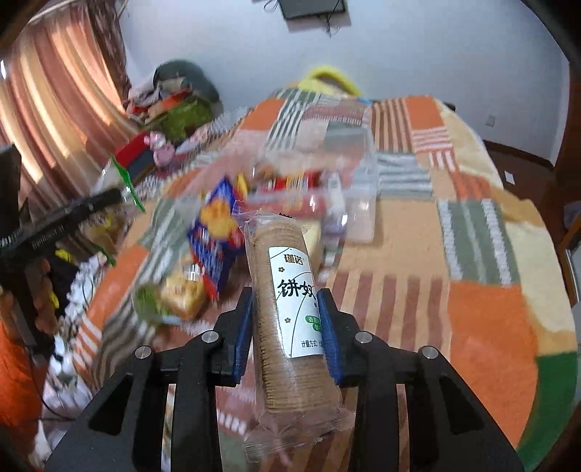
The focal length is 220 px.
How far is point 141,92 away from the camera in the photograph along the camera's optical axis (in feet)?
4.170

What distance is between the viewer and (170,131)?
4.498 feet

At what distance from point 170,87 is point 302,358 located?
77.78 inches

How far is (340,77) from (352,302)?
154.7cm

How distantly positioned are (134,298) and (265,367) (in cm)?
23.8

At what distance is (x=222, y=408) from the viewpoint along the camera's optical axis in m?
0.146

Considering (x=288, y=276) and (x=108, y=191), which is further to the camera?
(x=108, y=191)

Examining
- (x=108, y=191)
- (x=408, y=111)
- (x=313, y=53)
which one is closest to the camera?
(x=108, y=191)

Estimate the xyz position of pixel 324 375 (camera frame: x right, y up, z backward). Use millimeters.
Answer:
(16, -55, -78)

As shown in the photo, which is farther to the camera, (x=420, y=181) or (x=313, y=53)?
(x=313, y=53)

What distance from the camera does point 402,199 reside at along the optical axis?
0.264 meters

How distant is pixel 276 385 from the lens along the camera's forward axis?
0.076 meters

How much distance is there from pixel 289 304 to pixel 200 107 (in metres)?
1.907

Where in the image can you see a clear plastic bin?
[358, 203]

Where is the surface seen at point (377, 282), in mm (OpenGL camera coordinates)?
(89, -40, -198)

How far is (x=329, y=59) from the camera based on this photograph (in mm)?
1099

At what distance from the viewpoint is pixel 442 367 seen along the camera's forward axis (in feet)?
0.175

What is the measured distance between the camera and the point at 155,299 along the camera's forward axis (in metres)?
0.238
